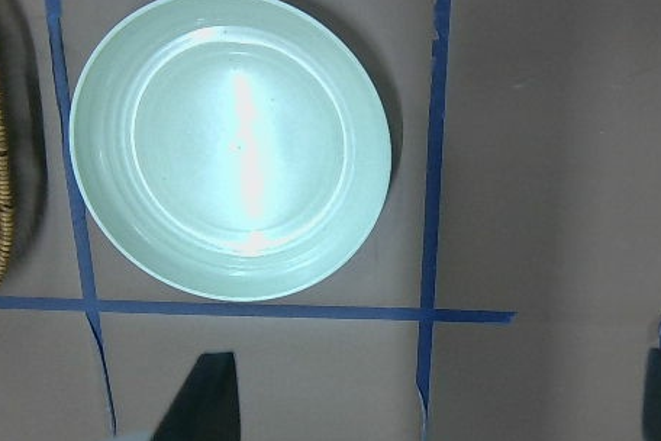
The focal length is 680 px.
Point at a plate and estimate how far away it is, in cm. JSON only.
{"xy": [229, 131], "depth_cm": 43.2}
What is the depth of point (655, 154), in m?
0.439
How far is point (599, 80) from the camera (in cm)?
42.4
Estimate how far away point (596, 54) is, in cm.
41.9
